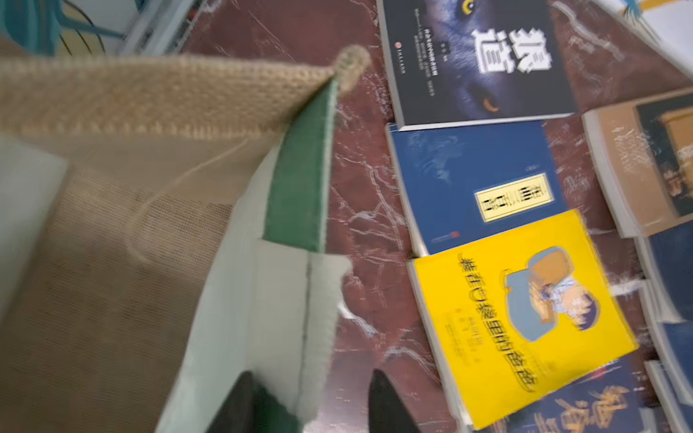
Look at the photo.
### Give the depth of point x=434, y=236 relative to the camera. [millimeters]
324

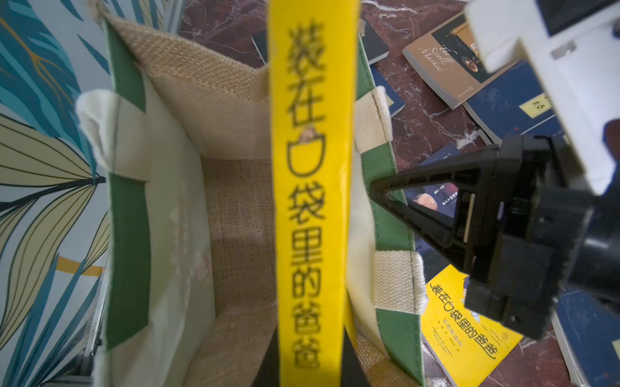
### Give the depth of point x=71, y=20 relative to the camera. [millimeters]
283

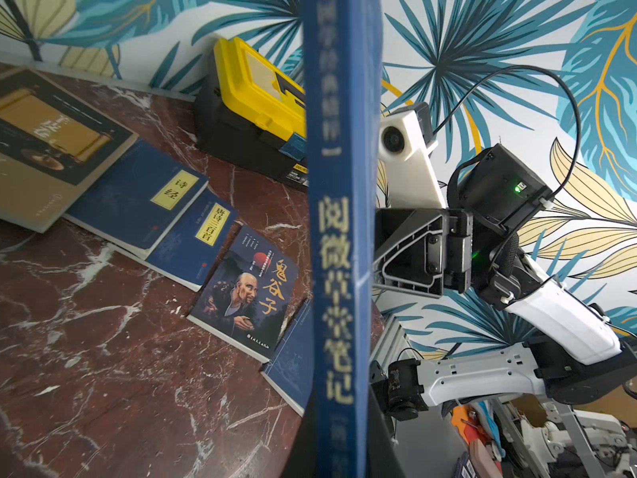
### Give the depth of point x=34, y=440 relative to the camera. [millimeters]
271

